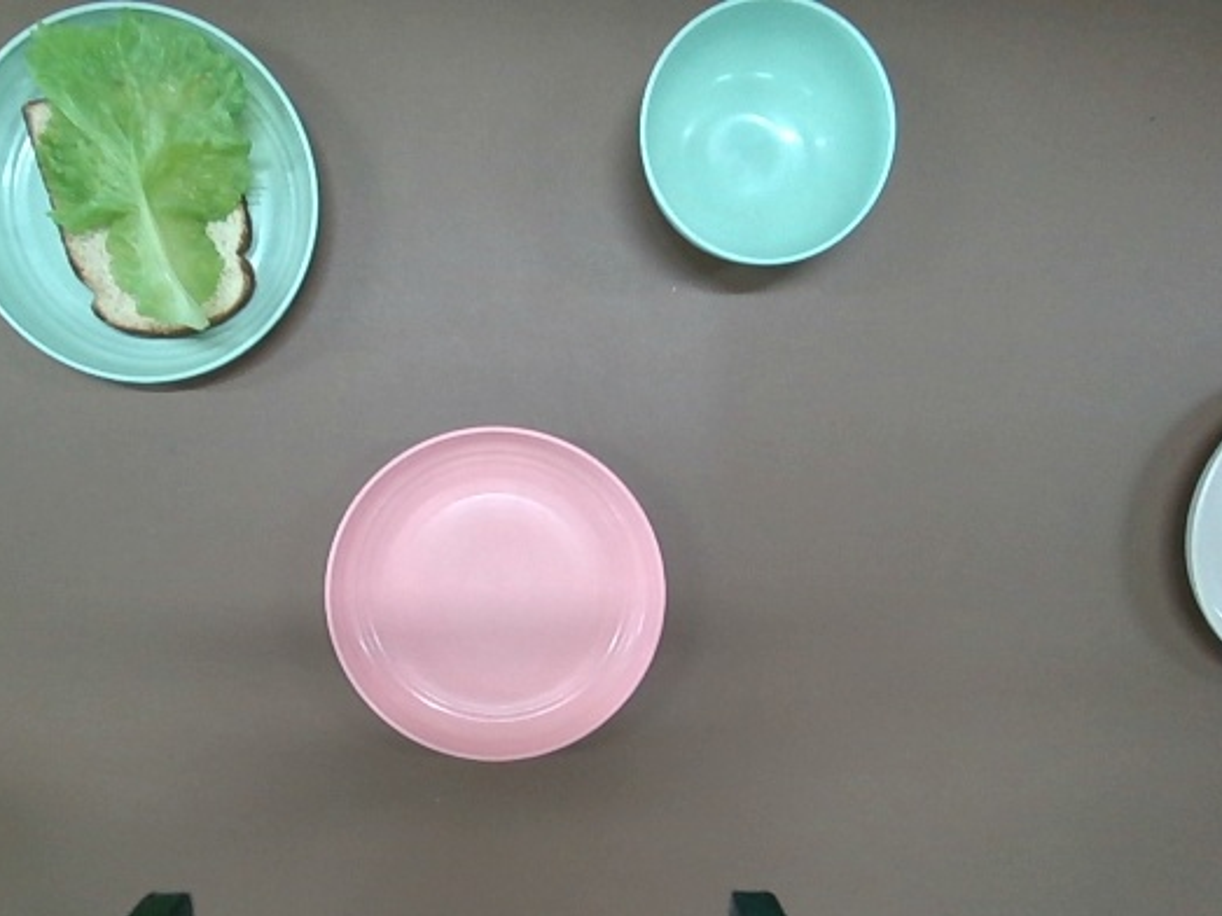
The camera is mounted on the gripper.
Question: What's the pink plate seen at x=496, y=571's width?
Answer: About 19.8 cm

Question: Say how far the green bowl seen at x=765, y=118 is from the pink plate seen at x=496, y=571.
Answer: About 30.0 cm

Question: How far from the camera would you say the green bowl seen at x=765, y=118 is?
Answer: About 50.6 cm

